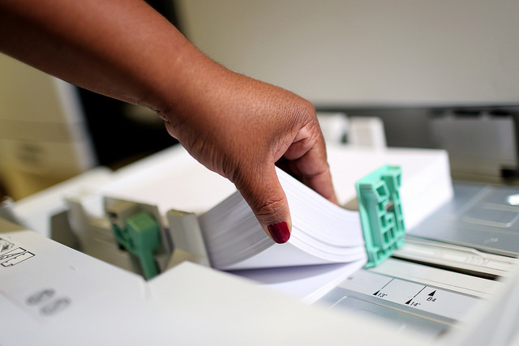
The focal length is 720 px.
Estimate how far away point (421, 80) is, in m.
0.845
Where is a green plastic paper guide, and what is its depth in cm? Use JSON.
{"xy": [381, 213], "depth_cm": 65.5}
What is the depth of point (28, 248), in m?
0.602
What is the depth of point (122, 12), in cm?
50.9
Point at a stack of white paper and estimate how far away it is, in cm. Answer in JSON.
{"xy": [304, 241], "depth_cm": 61.2}
